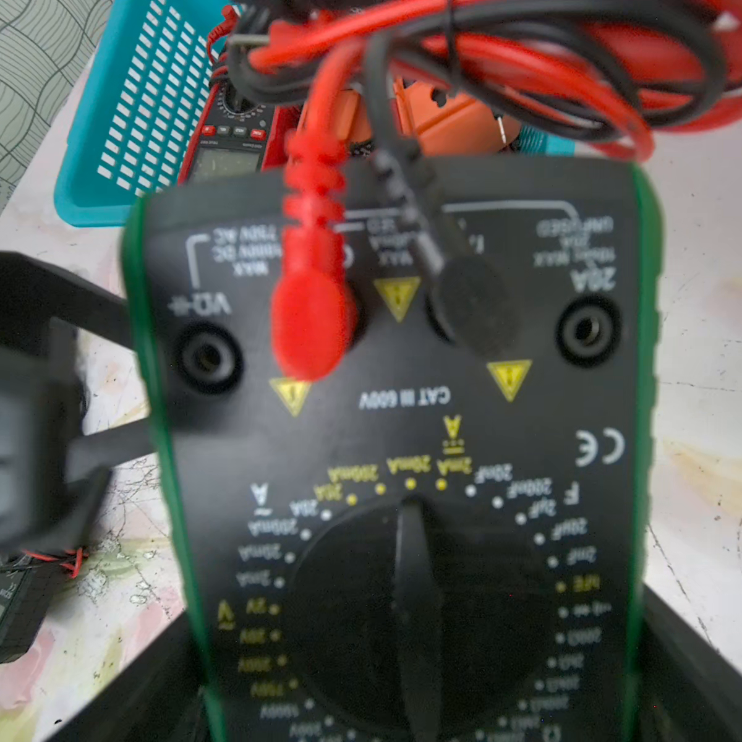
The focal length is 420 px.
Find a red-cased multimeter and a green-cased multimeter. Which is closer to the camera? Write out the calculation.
Red-cased multimeter: pixel (237, 143), depth ~ 33.1 cm
Green-cased multimeter: pixel (410, 506), depth ~ 6.3 cm
Depths: 6.3 < 33.1
Answer: green-cased multimeter
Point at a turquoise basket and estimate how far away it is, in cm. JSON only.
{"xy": [143, 99], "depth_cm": 33.7}
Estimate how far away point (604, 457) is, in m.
0.064
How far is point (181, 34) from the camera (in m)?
0.365
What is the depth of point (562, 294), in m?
0.060
